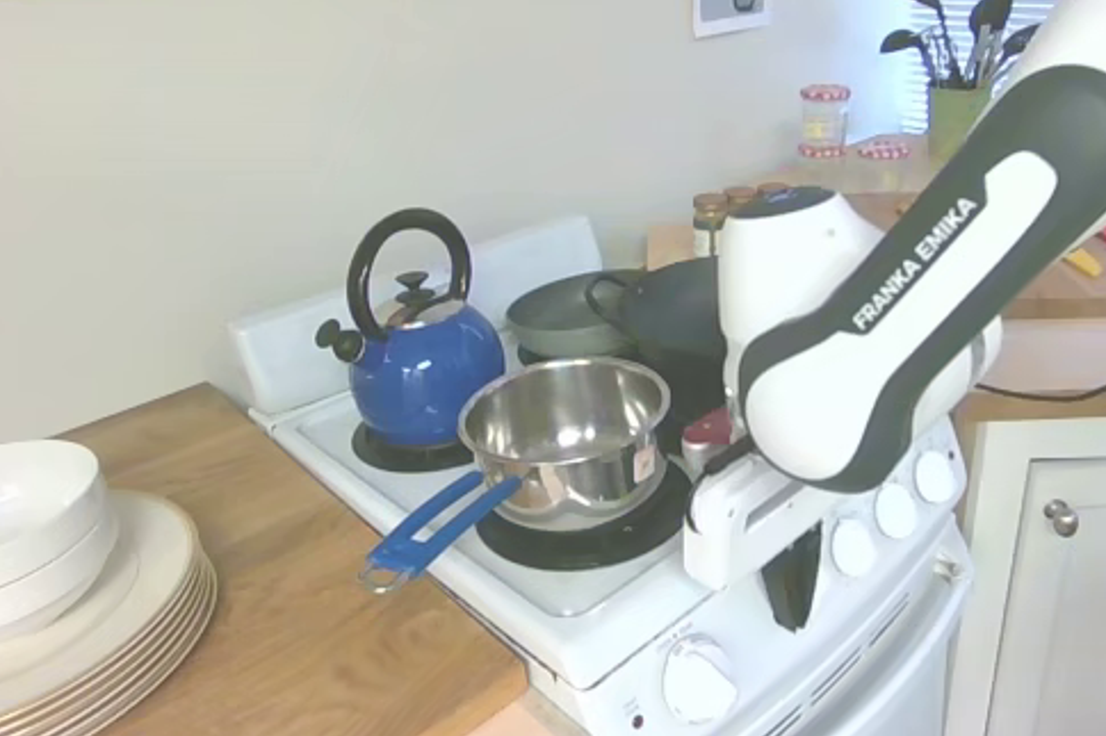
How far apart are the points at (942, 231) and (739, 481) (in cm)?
25.7
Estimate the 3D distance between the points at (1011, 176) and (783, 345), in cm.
14.0
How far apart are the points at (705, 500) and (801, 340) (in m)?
0.177
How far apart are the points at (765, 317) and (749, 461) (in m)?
0.110
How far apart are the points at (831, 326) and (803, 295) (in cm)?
11.4
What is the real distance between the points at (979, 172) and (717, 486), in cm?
28.9
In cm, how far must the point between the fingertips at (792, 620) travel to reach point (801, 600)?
3.1
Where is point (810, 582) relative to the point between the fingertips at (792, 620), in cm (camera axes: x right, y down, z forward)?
1.0, -3.6, -1.8
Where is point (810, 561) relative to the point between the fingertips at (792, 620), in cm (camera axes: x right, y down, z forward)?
0.9, -5.4, -2.5
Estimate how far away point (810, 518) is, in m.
0.654
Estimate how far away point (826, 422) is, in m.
0.450
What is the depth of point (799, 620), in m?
0.692
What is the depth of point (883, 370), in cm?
43.1
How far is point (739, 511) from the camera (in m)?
0.593
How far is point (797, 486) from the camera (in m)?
0.638
